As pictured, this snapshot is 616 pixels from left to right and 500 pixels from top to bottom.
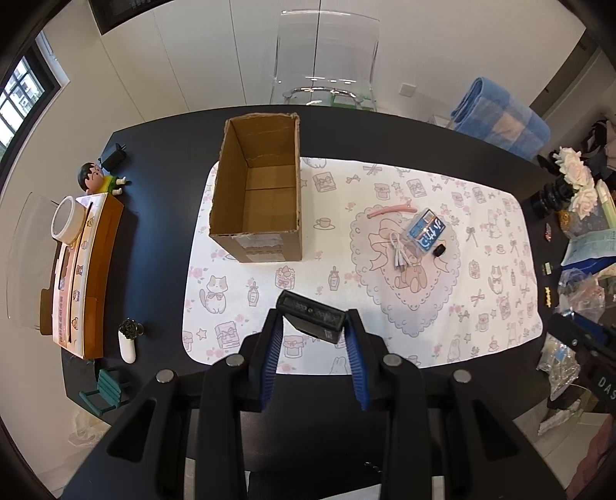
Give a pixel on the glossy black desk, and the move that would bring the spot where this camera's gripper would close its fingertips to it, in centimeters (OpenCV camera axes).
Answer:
[162, 215], offset (-29.5, -11.1, 26.2)

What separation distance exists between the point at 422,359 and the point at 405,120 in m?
0.54

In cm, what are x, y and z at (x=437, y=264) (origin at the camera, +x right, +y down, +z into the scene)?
(22.8, 1.9, 39.5)

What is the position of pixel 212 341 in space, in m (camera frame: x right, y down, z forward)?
(-0.162, 0.140, 0.339)

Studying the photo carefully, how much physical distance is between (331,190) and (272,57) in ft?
3.52

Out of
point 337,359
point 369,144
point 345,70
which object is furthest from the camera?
point 345,70

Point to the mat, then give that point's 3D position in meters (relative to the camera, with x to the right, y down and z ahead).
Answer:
[481, 335], at (0.334, 0.160, 0.362)

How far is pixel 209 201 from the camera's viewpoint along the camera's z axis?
1.322ft

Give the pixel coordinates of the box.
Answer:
(258, 189)

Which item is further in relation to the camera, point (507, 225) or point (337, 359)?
point (507, 225)

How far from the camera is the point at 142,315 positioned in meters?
0.34

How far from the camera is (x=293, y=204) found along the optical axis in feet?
1.32

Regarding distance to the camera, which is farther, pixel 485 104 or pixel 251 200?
pixel 485 104

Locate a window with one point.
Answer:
(23, 92)

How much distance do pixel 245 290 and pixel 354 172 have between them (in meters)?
0.29

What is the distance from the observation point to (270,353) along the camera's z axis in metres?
0.09

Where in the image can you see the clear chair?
(323,54)

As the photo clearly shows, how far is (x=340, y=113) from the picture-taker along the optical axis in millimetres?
484

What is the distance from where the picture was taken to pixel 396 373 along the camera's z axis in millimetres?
70

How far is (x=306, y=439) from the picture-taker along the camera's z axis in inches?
11.92

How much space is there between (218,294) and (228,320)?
0.05m

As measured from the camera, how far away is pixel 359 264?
1.268 feet
